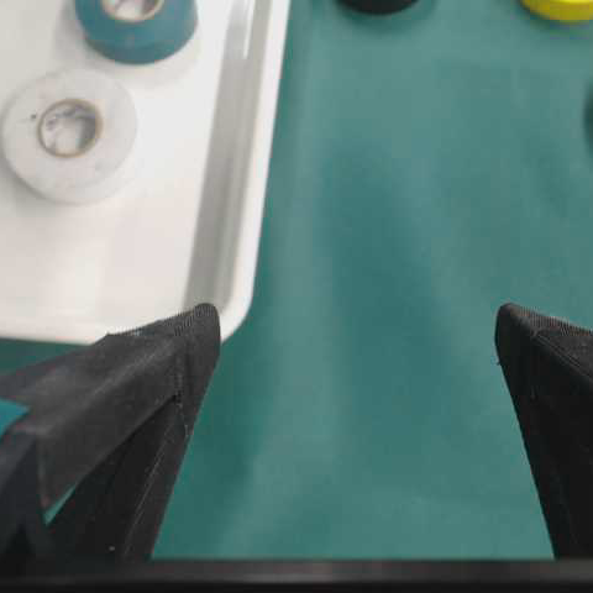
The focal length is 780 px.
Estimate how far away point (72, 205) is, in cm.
44.7
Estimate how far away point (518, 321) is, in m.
0.147
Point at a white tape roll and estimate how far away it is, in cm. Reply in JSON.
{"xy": [71, 126], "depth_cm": 45.3}
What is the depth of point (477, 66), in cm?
47.8
